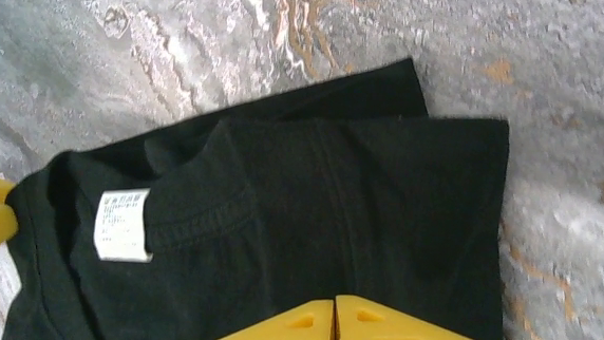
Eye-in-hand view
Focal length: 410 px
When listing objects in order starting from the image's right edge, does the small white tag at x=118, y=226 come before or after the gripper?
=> After.
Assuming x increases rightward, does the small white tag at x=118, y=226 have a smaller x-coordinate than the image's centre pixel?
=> Yes.
